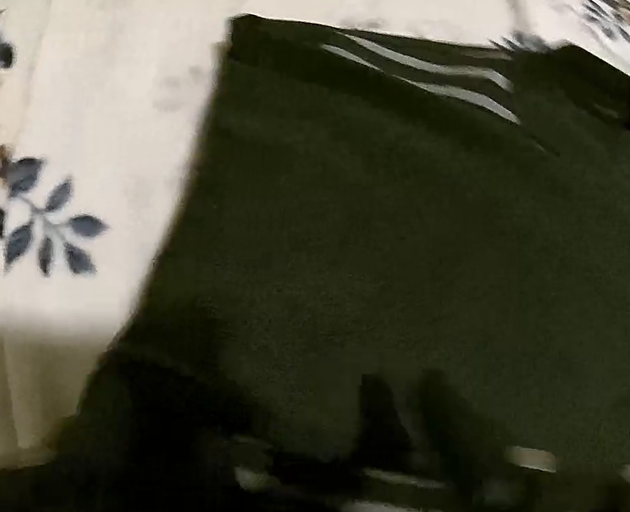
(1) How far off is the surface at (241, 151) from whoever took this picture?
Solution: 0.187 meters.
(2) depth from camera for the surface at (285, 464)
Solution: 0.140 meters.
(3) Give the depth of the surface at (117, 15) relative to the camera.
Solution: 0.221 meters.
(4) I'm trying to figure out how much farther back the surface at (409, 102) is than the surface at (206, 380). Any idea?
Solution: 0.064 meters.
